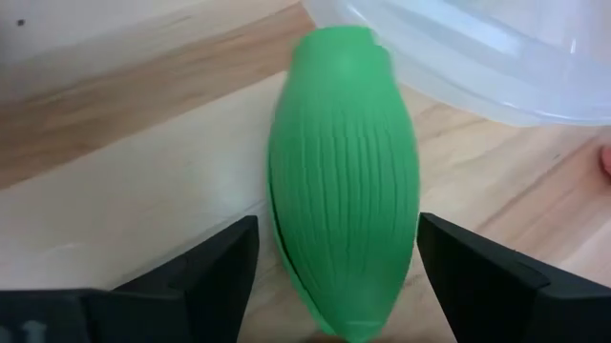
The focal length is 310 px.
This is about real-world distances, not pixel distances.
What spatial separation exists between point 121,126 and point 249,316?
8.2 cm

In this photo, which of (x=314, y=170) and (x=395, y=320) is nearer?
(x=314, y=170)

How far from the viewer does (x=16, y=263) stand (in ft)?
0.309

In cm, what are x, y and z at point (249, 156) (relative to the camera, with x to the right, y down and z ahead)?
(-2.2, -0.7, 11.8)

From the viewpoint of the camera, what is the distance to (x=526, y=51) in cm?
15.8

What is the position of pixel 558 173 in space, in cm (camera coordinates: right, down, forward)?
(12.1, 0.0, 14.7)

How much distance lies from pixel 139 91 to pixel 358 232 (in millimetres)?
96

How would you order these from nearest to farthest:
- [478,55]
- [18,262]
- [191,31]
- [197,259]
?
[197,259], [18,262], [191,31], [478,55]

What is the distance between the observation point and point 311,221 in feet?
0.292

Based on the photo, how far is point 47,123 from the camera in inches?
4.19

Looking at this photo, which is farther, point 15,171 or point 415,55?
point 415,55

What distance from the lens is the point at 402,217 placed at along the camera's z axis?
0.301ft

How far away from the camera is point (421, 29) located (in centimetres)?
14.6

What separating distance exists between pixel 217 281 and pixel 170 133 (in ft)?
0.217

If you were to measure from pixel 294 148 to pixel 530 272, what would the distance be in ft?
0.210

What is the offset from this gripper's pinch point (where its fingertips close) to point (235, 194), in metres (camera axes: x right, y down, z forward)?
(-0.037, -0.012, 0.004)

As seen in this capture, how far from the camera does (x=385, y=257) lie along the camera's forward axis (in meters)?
0.090

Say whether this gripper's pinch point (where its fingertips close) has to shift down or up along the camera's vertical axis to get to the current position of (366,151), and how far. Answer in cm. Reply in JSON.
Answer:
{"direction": "up", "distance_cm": 2.6}

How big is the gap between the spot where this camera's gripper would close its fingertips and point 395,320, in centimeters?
4.1

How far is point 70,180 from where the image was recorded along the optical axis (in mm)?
103

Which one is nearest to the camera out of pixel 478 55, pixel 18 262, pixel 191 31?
pixel 18 262

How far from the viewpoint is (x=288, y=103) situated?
9.7 centimetres

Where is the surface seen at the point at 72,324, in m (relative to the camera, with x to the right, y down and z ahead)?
(-0.028, 0.018, 0.037)

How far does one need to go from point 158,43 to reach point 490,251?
0.443 ft

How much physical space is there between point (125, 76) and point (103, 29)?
2.3 cm

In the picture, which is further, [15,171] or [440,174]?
[440,174]

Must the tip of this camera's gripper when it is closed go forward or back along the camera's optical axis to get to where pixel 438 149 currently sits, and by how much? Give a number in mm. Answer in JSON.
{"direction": "forward", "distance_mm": 27}
